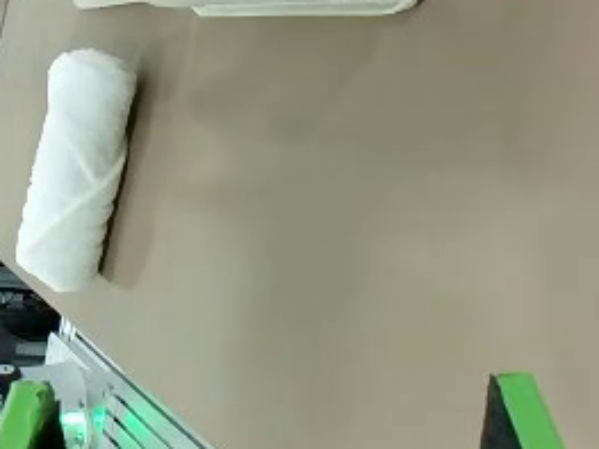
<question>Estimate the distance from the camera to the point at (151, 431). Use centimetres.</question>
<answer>97.7</answer>
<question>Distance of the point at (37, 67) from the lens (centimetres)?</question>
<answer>101.2</answer>
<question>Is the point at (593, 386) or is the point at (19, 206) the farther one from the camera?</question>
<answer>point at (19, 206)</answer>
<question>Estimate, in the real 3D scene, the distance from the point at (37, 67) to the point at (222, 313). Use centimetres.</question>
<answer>57.4</answer>
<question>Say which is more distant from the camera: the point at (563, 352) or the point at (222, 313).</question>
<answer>point at (222, 313)</answer>
